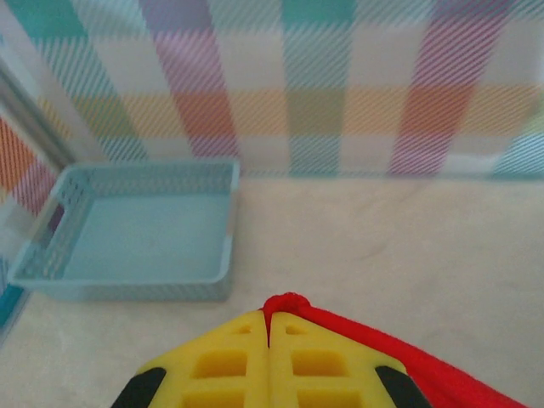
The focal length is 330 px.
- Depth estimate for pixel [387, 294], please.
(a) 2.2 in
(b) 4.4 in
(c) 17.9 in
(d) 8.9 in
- (c)
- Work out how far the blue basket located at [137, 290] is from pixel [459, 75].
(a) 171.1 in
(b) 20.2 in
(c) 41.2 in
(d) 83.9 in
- (b)
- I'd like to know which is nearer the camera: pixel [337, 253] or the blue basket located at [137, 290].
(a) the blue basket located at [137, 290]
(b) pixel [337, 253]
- (a)
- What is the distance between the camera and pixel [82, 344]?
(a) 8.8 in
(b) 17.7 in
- (b)
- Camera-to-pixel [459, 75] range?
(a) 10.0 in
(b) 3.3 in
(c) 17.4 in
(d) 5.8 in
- (c)
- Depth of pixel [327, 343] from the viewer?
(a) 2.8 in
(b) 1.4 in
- (a)
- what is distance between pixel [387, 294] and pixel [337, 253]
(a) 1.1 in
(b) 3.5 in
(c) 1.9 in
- (b)
